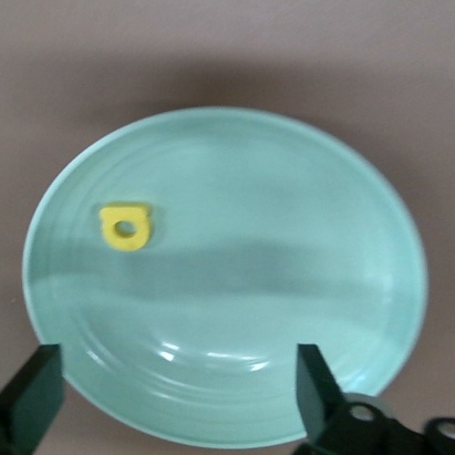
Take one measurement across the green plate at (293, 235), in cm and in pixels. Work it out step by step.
Physical size ≈ 19.3 cm
Edge pixels: (22, 278), (426, 278)
Apparent size = 426 − 22 = 404 px
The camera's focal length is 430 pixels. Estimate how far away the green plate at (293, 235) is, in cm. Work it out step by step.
Distance = focal length × physical size / apparent size = 430 × 19.3 / 404 = 20.5 cm
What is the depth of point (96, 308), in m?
0.238
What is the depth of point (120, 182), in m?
0.207
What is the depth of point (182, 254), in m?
0.225
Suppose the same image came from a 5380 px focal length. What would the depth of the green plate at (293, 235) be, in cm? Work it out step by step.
Distance = focal length × physical size / apparent size = 5380 × 19.3 / 404 = 257.0 cm
